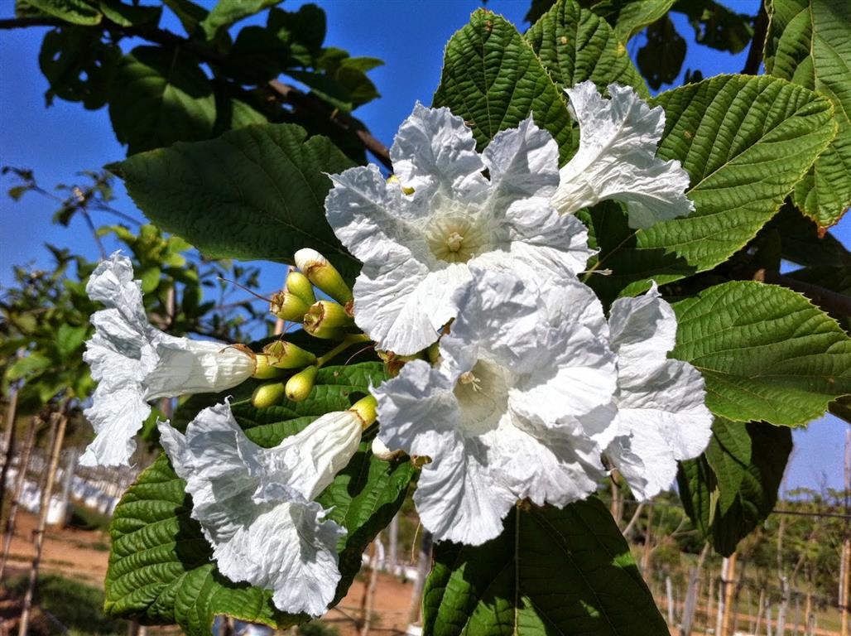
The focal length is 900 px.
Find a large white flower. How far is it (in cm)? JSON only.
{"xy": [500, 411], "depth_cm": 18.2}
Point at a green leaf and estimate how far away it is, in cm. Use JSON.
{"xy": [242, 192], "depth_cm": 24.5}
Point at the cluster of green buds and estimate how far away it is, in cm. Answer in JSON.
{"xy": [312, 325], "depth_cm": 21.2}
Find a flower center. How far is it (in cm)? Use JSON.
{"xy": [482, 397], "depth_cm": 18.6}
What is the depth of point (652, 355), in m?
0.19
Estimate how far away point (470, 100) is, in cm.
22.3
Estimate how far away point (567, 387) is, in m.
0.17
